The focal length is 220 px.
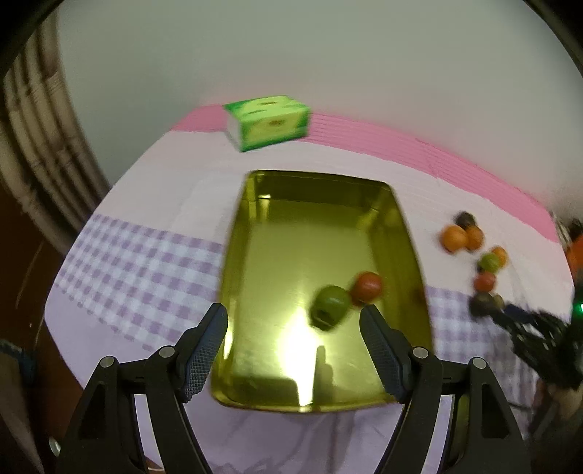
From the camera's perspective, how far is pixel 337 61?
344 millimetres

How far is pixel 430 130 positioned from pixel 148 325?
0.639 m

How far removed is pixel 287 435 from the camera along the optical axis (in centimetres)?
14.1

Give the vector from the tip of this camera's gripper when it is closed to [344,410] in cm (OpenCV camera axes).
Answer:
(3.5, 7.5, -1.2)

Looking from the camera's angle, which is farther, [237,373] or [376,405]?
[237,373]

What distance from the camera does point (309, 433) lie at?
0.469 ft

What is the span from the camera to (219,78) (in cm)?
40.8

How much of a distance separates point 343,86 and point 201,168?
0.348 metres

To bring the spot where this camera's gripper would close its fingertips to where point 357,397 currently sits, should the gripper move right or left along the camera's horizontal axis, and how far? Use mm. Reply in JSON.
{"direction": "right", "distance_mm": 59}

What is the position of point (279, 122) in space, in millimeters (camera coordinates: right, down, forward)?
(-21, -206, 332)

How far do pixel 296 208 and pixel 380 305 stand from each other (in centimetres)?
15.3

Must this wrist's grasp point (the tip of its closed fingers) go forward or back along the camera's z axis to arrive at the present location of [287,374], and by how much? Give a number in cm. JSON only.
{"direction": "forward", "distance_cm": 4.4}

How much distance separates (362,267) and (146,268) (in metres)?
0.246

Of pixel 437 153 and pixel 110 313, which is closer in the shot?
pixel 110 313

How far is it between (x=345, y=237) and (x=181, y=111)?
1.880 ft

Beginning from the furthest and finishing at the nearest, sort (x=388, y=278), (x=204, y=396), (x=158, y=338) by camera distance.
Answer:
(x=388, y=278) > (x=158, y=338) > (x=204, y=396)

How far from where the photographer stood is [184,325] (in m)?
0.189

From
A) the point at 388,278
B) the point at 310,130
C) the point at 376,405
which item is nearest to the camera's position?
the point at 376,405

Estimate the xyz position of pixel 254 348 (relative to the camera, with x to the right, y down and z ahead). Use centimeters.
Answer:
(-3.4, 9.0, 18.5)

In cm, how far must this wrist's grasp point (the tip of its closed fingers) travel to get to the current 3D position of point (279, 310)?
8.1

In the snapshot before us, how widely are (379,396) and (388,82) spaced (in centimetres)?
54.2

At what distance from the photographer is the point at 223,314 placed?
0.342 ft

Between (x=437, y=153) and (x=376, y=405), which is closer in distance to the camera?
(x=376, y=405)

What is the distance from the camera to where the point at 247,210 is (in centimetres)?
25.4

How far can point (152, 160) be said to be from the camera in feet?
1.081

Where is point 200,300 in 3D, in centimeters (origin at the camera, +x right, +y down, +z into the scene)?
(-9.1, 5.3, 20.4)

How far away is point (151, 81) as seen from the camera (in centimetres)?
40.0
